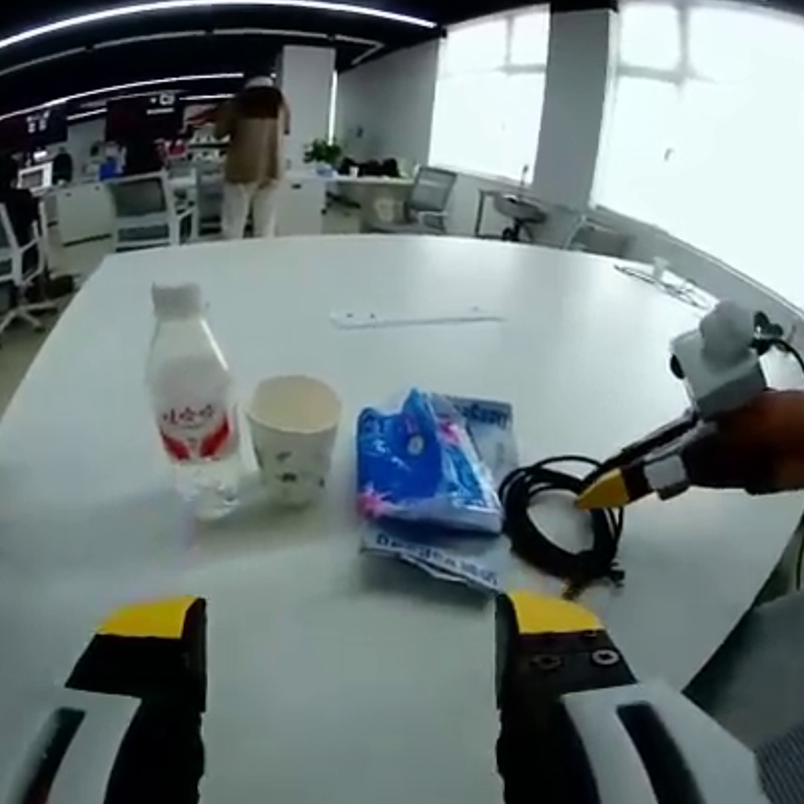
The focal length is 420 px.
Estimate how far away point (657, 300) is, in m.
1.009
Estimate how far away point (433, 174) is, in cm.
291.1
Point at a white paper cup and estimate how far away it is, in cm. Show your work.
Position in the image: (292, 409)
Edges: (294, 376), (294, 505)
Apparent size = 505 - 376 = 129 px
Actual size ≈ 9.6 cm
Depth = focal length * actual size / apparent size = 420 * 9.6 / 129 = 31.3 cm
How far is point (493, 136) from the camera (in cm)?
315.9
